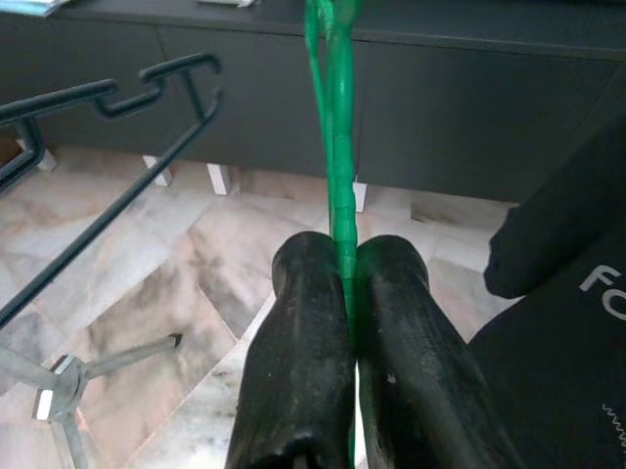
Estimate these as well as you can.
Under 100cm from the camera, the spot at [65, 434]? Answer: yes
Of the spot at [171, 253] and the spot at [22, 455], which lies nearer to the camera? Answer: The spot at [22, 455] is closer to the camera.
Ranking the spot at [281, 135] and the spot at [186, 294] by distance from the camera, which comes out farther? Answer: The spot at [186, 294], it's more distant.
